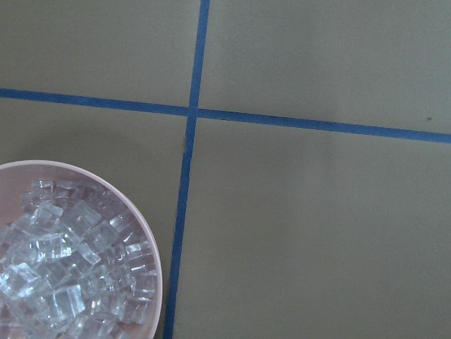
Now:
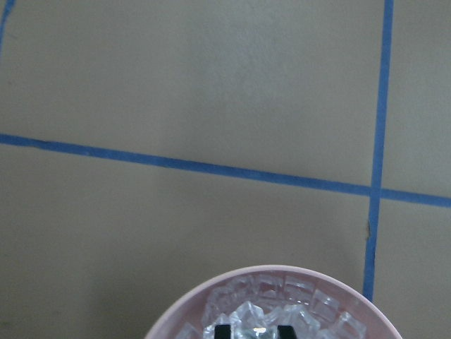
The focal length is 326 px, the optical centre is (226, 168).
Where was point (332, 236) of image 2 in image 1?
[151, 152]
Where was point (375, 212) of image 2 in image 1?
[192, 130]
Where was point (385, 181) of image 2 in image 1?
[201, 102]
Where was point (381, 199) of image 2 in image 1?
[197, 118]
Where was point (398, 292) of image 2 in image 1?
[209, 198]
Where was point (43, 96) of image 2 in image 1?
out of view
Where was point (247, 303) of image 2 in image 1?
[46, 202]
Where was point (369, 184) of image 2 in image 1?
[187, 105]
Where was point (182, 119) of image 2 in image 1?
[16, 51]
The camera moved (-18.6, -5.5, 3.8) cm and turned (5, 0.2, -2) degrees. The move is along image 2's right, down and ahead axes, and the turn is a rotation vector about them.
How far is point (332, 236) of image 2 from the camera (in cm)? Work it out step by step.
Match in image 1: (151, 152)
Lens distortion: small
Without the rotation = (151, 152) rotated by (-5, -0.2, 2) degrees = (150, 178)
Parallax in x = 150 − 332 = -182 px
Pixels from centre = 150 − 226 = -76 px
Depth = (focal length × move right − pixels from centre × move ahead) / parallax = (326 × (-18.6) − (-76) × 3.8) / (-182) = (-6063.6 − (-288.8)) / (-182) = -5774.8 / (-182) = 31.7 cm
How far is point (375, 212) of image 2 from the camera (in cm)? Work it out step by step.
Match in image 1: (192, 130)
Lens distortion: small
Without the rotation = (192, 130) rotated by (-5, -0.2, 2) degrees = (192, 157)
Parallax in x = 192 − 375 = -183 px
Pixels from centre = 192 − 226 = -34 px
Depth = (focal length × move right − pixels from centre × move ahead) / parallax = (326 × (-18.6) − (-34) × 3.8) / (-183) = (-6063.6 − (-129.2)) / (-183) = -5934.4 / (-183) = 32.4 cm
